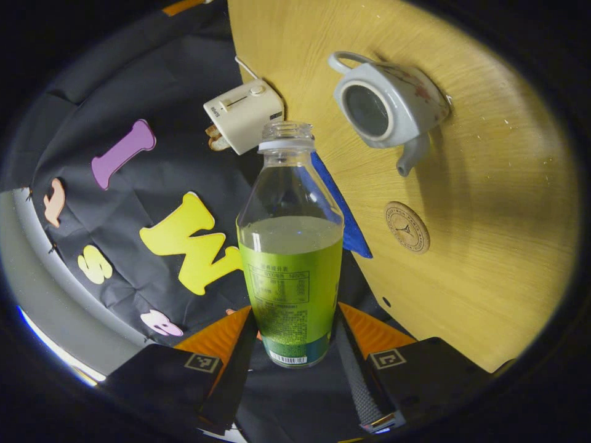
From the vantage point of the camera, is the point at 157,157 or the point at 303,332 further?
the point at 157,157

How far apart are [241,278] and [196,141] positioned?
0.527m

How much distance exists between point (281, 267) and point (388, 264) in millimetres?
491

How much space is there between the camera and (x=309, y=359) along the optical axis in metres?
0.109

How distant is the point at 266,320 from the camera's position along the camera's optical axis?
0.333 ft

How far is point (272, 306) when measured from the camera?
9.4cm

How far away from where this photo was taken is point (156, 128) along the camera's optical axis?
0.441 m

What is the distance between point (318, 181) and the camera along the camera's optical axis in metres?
0.099

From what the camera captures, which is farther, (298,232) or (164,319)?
(164,319)

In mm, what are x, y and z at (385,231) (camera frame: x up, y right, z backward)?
(-24, 202, -407)

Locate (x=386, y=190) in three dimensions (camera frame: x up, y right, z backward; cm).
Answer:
(6.4, 16.4, -32.1)

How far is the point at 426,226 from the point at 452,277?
13.2 centimetres

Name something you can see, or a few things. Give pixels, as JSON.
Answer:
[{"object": "bench", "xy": [482, 246]}, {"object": "teapot", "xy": [386, 104]}]

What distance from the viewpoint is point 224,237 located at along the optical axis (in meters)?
0.567

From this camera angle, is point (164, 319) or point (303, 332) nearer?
point (303, 332)

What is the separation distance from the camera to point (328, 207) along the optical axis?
0.096 m

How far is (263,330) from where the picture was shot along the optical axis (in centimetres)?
10.8

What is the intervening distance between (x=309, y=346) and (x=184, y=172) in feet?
1.910
